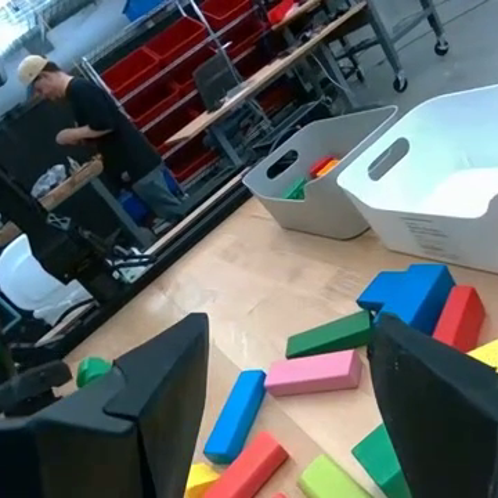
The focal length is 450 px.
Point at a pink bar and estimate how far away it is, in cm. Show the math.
Pixel: (324, 372)
Opposite edges: (311, 355), (315, 391)
Apparent span = sqrt((315 - 311)^2 + (391 - 355)^2) = 36 px
Physical span: about 2.7 cm
Distance from the camera = focal length * physical span / apparent span = 450 * 2.7 / 36 = 33.8 cm
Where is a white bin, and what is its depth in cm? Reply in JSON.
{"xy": [447, 188], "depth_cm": 43.8}
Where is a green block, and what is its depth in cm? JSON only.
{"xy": [346, 334], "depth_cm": 34.9}
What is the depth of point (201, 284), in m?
0.64
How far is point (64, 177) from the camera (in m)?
2.98
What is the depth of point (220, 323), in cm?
51.2
